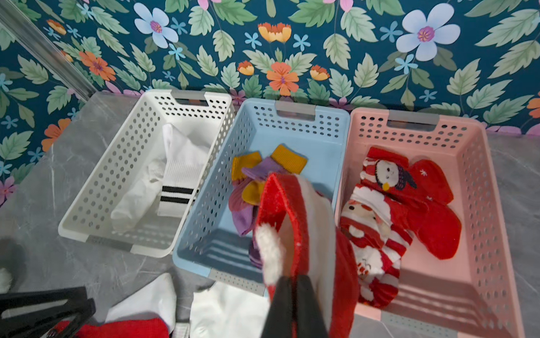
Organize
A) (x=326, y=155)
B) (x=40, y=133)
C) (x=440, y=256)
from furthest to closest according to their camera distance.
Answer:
(x=40, y=133)
(x=326, y=155)
(x=440, y=256)

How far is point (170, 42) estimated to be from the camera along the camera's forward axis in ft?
1.694

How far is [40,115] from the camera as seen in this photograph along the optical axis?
668mm

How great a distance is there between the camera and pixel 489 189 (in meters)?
0.335

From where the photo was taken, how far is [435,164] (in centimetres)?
41.4

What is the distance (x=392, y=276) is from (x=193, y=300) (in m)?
0.305

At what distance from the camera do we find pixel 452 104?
44.3 cm

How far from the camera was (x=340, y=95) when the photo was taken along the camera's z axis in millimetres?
502

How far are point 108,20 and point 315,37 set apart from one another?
0.428 meters

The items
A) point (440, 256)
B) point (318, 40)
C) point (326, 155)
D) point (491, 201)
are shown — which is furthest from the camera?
point (326, 155)

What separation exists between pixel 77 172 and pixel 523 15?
0.855m

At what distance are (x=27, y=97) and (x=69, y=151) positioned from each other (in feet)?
0.556

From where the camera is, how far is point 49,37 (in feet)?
1.983

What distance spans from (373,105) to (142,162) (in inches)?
19.90

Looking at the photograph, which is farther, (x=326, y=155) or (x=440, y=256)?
(x=326, y=155)

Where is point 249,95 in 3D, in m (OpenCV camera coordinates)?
(-0.045, -0.163, 0.578)

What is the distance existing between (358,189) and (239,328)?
0.263 meters

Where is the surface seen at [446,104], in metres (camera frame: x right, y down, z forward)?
(0.342, -0.116, 0.447)

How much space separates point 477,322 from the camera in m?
0.330

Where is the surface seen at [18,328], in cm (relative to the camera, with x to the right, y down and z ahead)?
(-21.5, 12.6, 24.0)

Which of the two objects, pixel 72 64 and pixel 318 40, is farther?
pixel 72 64

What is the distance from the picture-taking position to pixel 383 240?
35.6 cm

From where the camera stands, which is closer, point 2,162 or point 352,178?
point 352,178
